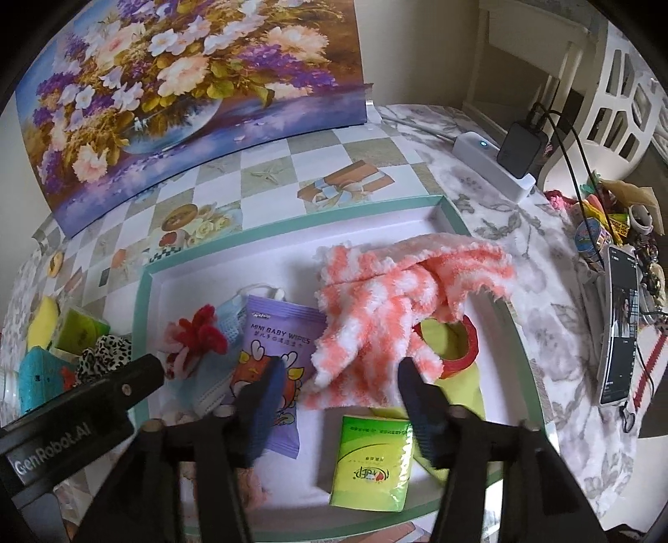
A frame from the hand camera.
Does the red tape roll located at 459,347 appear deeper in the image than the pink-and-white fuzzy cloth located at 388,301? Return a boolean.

True

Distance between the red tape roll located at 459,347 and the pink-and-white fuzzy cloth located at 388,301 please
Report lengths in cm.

7.7 cm.

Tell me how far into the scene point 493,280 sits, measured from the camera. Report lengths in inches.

5.1 in.

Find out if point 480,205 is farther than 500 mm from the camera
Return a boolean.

False

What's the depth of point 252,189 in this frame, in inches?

10.4 in.

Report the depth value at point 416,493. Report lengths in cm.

13.3 cm.

